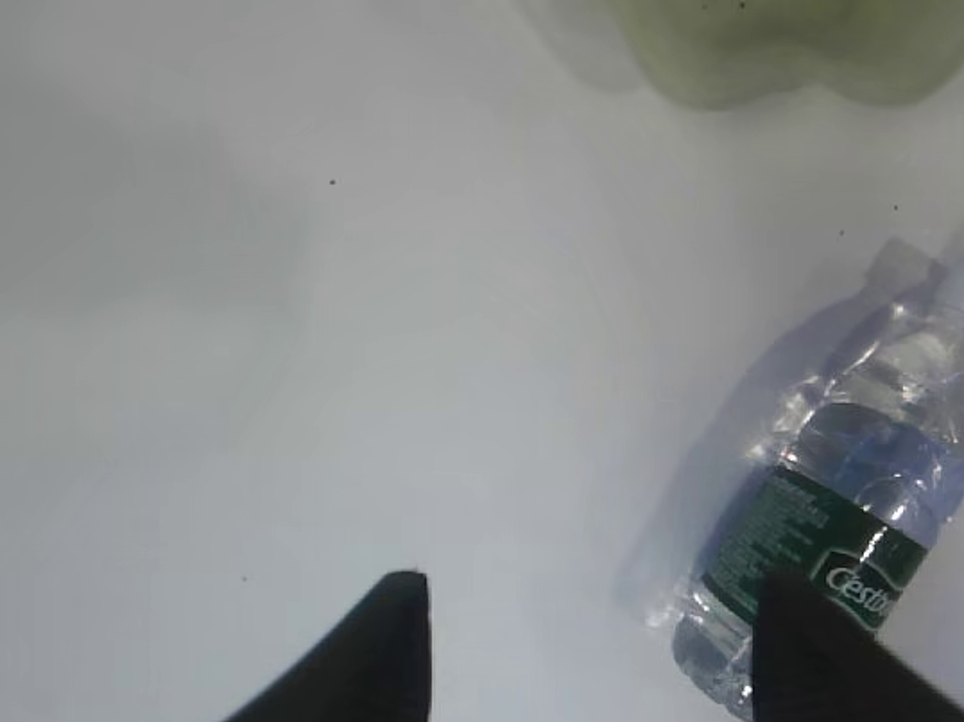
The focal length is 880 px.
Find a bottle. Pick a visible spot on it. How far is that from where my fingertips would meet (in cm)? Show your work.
Where the fingertips would meet: pixel (591, 632), depth ≈ 12.0 cm
Bottle: pixel (869, 457), depth ≈ 29.6 cm
Ahead = object depth - fingertip depth = 29.6 - 12.0 = 17.6 cm
Right of the fingertips ≈ 9.7 cm
Down from the fingertips ≈ -1.3 cm
Total distance = √(ahead² + right² + down²) = √(17.6² + 9.7² + (-1.3)²) = 20.1 cm
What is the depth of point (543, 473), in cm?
35.3
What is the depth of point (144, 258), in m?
0.35
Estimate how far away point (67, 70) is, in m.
0.35
